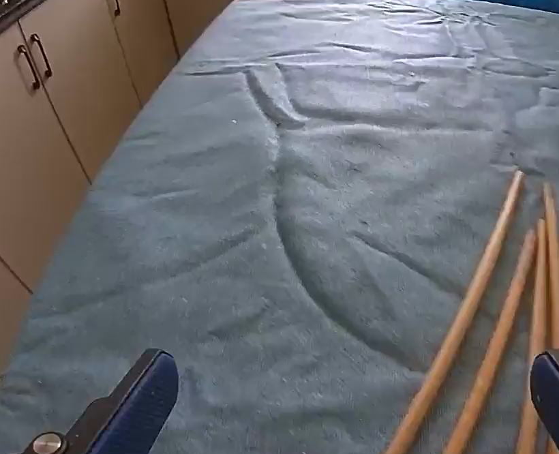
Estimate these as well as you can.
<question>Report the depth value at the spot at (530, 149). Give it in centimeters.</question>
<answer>26.4 centimeters.</answer>
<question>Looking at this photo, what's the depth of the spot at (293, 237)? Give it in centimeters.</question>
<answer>23.9 centimeters.</answer>
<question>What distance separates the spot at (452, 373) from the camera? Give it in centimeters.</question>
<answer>17.1 centimeters.</answer>
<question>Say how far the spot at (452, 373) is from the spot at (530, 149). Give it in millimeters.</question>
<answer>188 millimeters.</answer>
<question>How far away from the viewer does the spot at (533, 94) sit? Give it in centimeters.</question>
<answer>31.1 centimeters.</answer>
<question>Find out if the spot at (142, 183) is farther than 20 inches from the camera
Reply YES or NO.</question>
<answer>NO.</answer>
